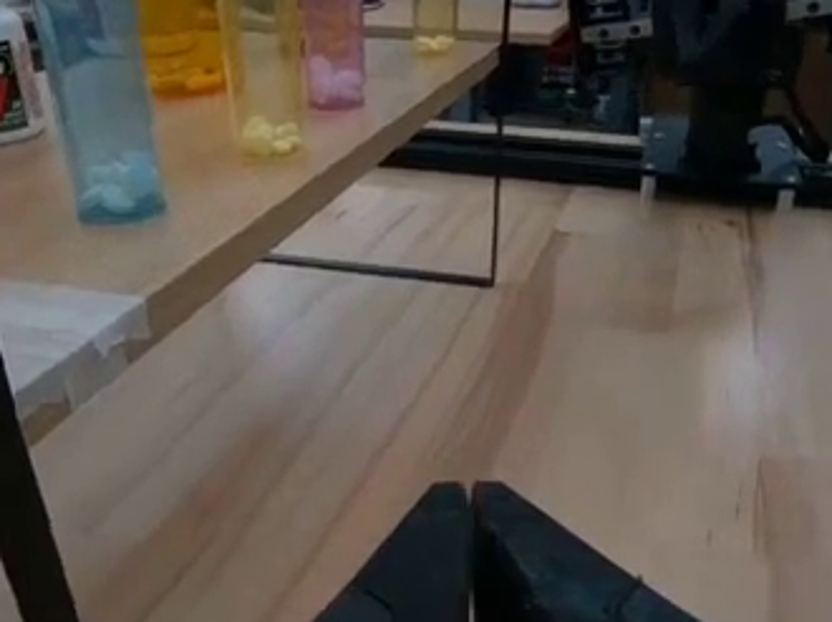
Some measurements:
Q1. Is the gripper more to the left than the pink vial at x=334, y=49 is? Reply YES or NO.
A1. NO.

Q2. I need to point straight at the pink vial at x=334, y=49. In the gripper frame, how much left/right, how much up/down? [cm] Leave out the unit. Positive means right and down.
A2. [-3.7, -7.0]

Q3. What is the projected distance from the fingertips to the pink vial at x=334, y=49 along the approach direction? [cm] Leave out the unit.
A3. 23.5

